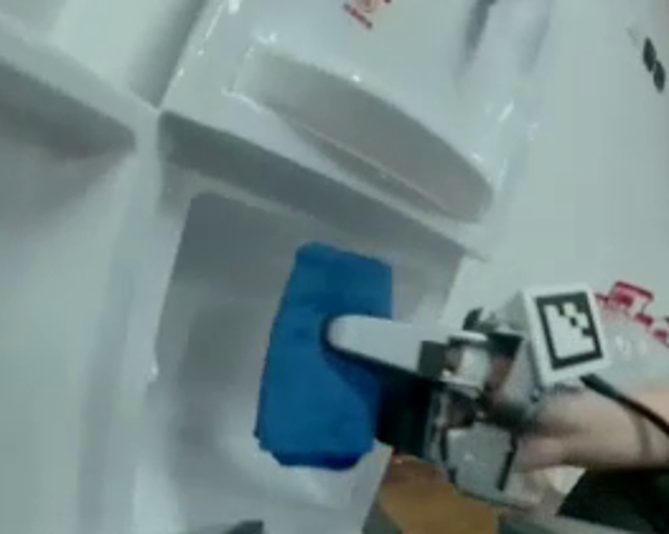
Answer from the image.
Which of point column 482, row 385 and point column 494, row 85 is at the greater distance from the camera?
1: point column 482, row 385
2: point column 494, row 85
2
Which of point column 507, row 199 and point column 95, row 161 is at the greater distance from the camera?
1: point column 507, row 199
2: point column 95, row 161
1
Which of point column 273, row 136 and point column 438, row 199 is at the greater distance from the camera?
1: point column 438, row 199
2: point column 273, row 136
1
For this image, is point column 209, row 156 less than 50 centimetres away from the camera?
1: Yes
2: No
1
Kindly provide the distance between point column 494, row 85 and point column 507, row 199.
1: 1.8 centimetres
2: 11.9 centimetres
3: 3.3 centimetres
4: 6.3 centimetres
2
